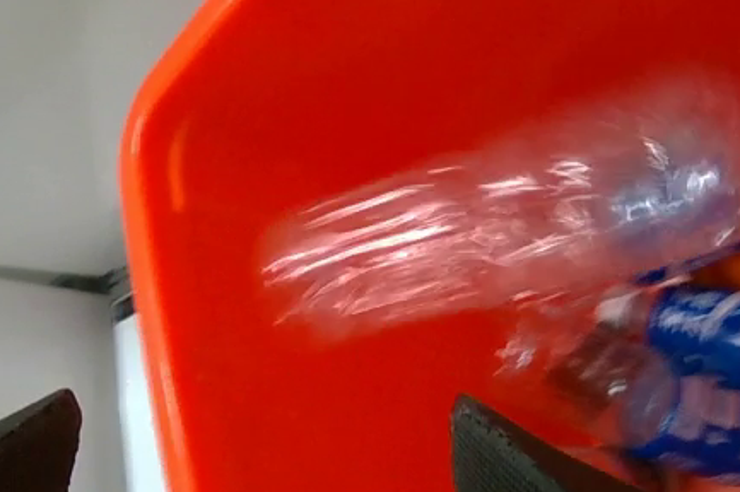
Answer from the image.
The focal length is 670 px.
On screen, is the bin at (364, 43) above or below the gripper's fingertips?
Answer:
Above.
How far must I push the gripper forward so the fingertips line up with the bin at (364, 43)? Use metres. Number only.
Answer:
0.222
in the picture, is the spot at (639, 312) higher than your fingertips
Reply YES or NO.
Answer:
YES.
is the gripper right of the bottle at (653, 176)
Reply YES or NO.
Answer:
NO.
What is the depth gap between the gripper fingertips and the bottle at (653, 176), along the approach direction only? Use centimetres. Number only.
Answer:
16.7
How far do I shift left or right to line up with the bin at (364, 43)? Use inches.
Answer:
1.6 to the right
